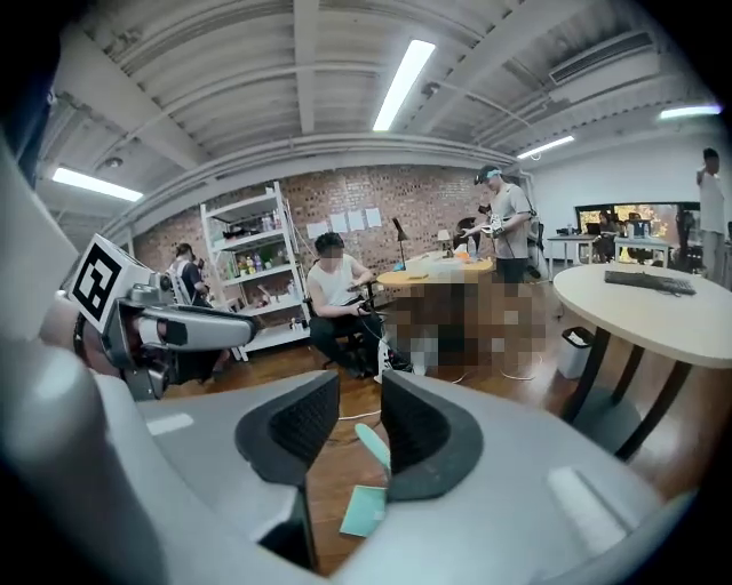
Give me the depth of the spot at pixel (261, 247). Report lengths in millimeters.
2082 millimeters.
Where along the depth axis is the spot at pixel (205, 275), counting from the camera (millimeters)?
1935 millimeters.
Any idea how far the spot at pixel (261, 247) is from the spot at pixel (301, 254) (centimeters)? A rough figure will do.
55 centimeters.
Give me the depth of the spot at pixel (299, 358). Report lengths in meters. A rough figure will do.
1.69 meters.
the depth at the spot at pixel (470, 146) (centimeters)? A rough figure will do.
211 centimeters.
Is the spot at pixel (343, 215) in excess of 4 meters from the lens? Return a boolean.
False
